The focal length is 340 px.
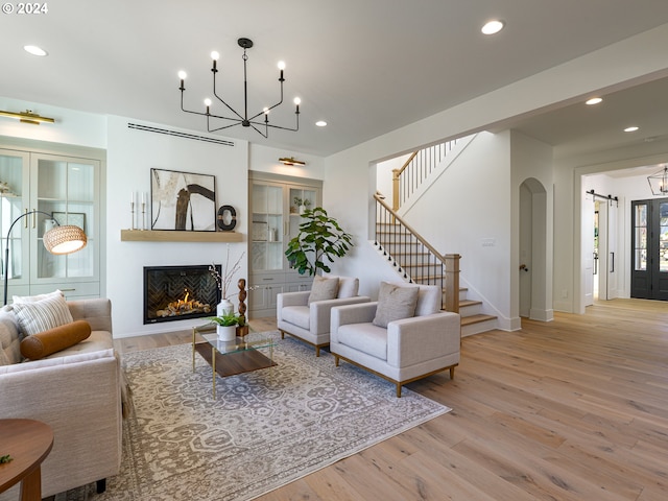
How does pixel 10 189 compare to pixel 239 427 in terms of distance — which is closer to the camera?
pixel 239 427

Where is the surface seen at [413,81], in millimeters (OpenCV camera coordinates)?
(836, -1766, 3518)

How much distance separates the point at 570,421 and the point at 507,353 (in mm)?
1581

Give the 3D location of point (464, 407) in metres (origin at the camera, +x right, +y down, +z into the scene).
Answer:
(1.05, 1.25, 2.68)

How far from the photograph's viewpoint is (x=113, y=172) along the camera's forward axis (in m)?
4.54

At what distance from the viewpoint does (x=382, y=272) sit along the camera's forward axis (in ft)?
17.6

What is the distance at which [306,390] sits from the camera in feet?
9.66

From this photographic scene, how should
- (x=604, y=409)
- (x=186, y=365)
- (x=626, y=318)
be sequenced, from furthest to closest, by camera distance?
(x=626, y=318) → (x=186, y=365) → (x=604, y=409)

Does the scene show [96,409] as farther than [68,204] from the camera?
No

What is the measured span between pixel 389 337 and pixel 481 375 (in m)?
1.23

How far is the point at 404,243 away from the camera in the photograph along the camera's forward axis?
6.48 metres

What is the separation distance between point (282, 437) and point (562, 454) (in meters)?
1.77

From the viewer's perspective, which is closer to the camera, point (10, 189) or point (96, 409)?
point (96, 409)

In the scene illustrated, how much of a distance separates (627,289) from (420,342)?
28.2 feet

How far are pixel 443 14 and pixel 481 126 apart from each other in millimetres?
1653

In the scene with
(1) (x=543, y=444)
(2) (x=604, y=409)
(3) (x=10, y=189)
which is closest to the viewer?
(1) (x=543, y=444)

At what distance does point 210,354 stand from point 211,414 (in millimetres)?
780

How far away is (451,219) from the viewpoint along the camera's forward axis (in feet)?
19.5

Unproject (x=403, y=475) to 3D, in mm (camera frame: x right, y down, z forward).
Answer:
(391, 1266, 1891)

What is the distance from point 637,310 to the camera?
22.3 feet

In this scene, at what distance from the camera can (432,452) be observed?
210cm

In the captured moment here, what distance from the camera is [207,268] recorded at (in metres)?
5.25

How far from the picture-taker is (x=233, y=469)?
1.92 m
